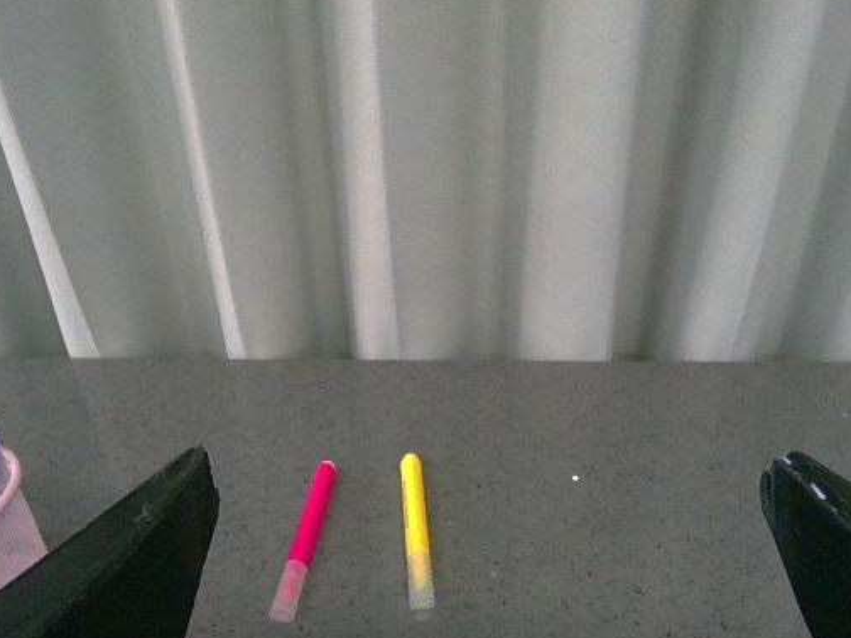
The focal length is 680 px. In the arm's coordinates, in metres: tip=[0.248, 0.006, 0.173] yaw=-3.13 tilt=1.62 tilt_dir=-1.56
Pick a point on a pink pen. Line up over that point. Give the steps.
Pink pen: pixel (282, 611)
Spot straight below the gripper: below the image
Error right in the image ≈ -0.102 m
Error up in the image ≈ 0.202 m
Image right, in the arm's axes = (cos(yaw), sin(yaw)) = (cos(-3.13), sin(-3.13)) = (-1.000, -0.012)
Image up, in the arm's axes = (-sin(yaw), cos(yaw)) = (0.012, -1.000)
Move = error right × image right + error up × image up = -0.102 × (-1.000, -0.012) + 0.202 × (0.012, -1.000) = (0.104, -0.201) m
Target = tip + move = (0.248, 0.006) + (0.104, -0.201) = (0.352, -0.195) m
Distance to move = √(0.104² + (-0.201)²) = 0.226 m
Lined up before moving (within 0.02 m)? 0.226 ≥ 0.02, so no
